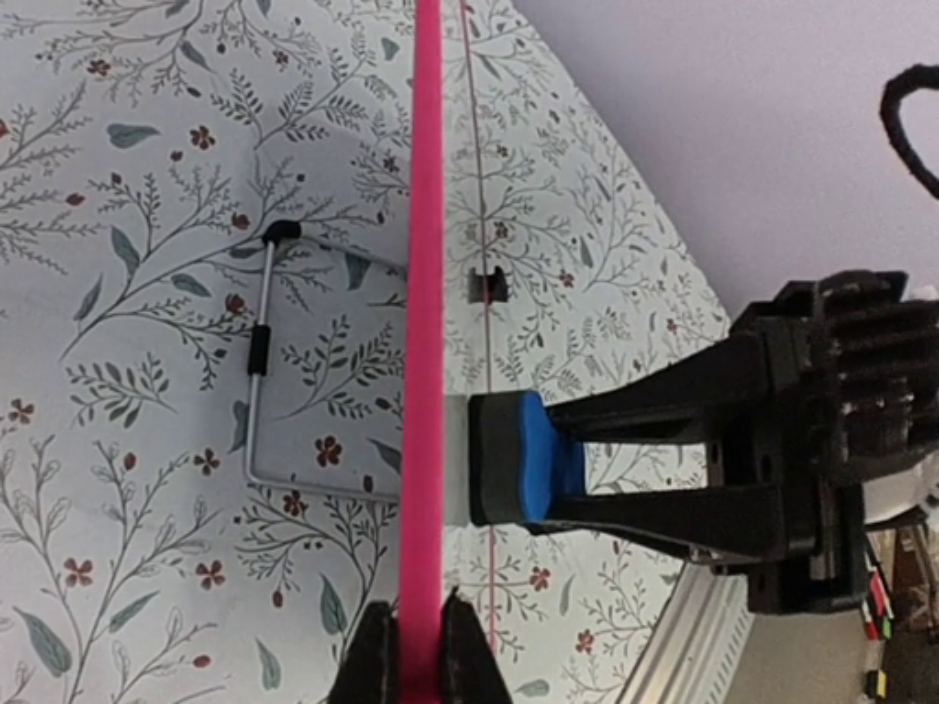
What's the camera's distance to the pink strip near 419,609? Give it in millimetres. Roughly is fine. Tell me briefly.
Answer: The camera is separated from the pink strip near 419,609 by 82 mm.
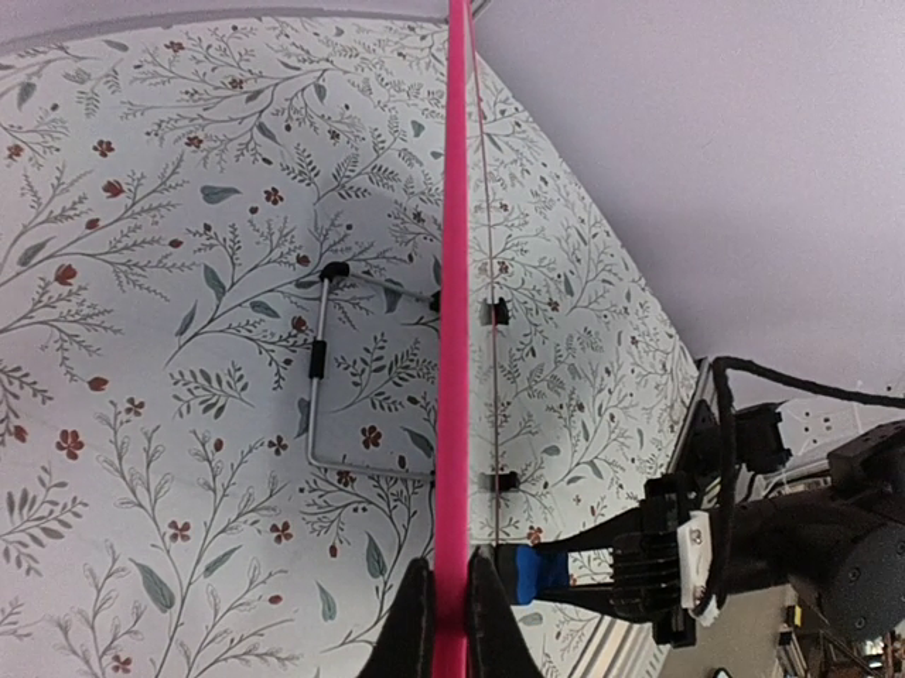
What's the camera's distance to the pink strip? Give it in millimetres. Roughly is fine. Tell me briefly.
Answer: The camera is separated from the pink strip by 81 mm.
